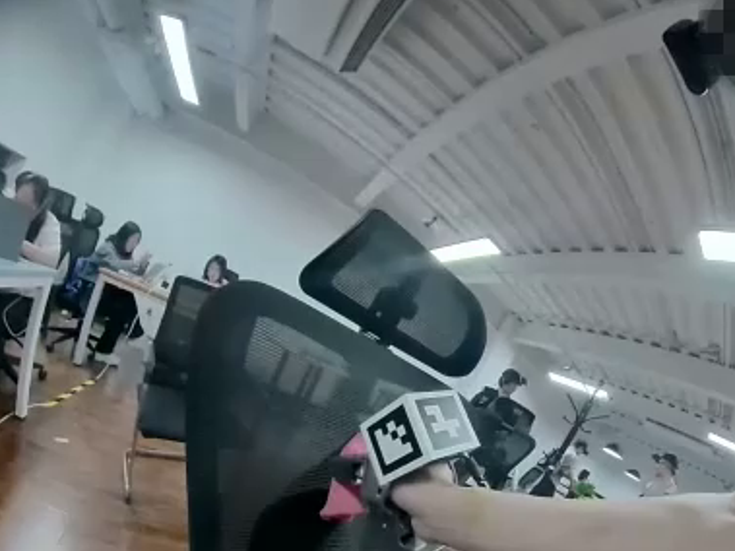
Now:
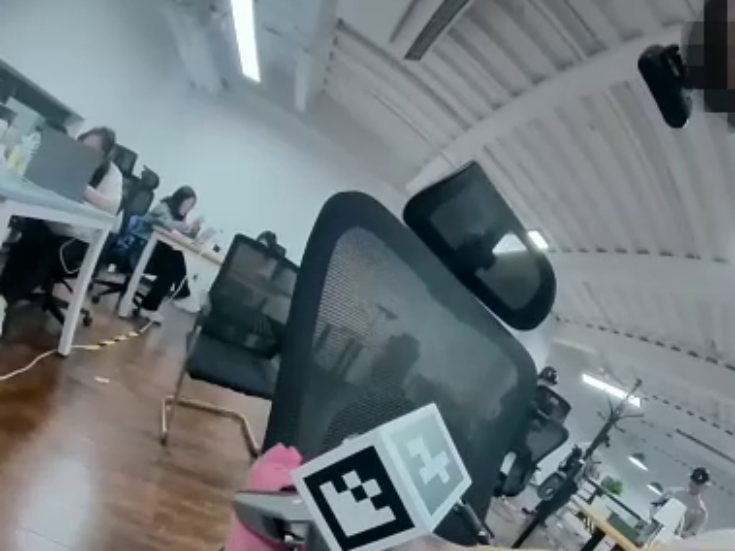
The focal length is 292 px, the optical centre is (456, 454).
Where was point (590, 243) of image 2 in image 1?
[544, 244]
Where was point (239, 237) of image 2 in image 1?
[180, 279]
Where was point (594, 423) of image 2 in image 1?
[561, 427]
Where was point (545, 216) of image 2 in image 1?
[498, 220]
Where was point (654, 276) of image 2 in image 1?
[610, 273]
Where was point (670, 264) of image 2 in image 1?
[625, 260]
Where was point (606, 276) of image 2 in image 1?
[562, 276]
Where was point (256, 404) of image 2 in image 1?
hidden
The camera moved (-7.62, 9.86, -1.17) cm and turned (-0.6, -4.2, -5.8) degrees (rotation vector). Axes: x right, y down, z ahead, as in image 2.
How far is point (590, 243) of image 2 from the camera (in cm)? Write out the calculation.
Match in image 1: (544, 244)
Lens distortion: too large to triangulate
Depth by eye ≈ 248.9 cm
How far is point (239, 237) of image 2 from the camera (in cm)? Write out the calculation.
Match in image 1: (180, 279)
Lens distortion: too large to triangulate
Depth by eye ≈ 99.3 cm
